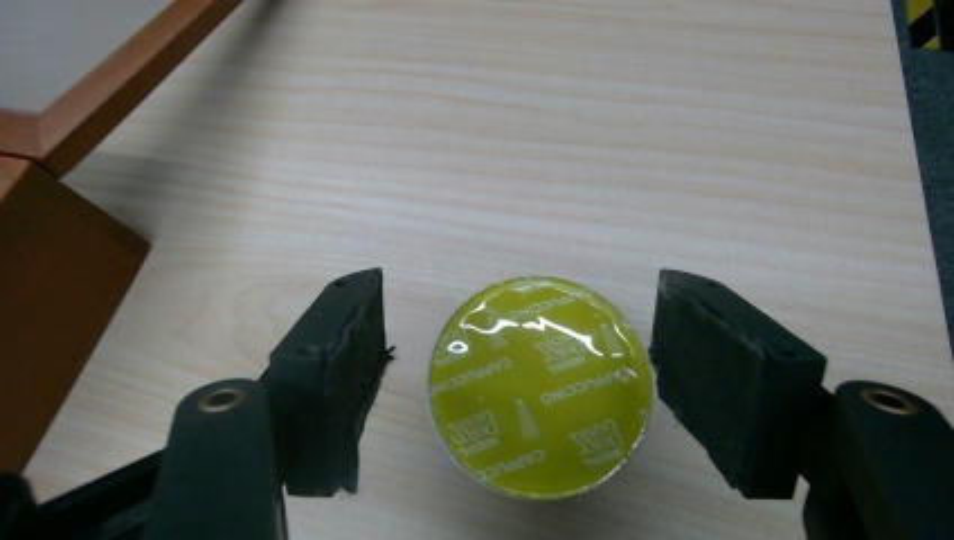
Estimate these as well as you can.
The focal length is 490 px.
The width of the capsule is 4.2 centimeters.
